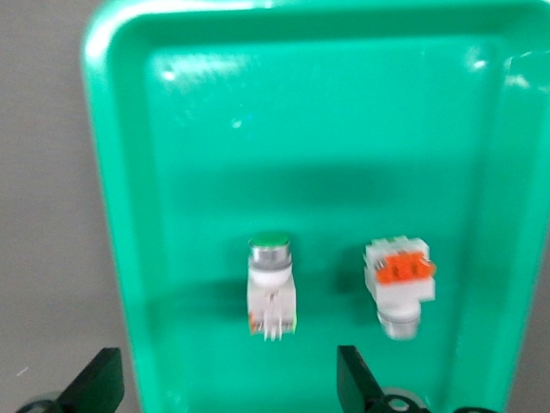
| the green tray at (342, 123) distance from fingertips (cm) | 15.8 |
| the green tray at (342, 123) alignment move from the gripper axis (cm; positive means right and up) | [6.5, 12.3] |
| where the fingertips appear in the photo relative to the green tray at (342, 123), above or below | below |
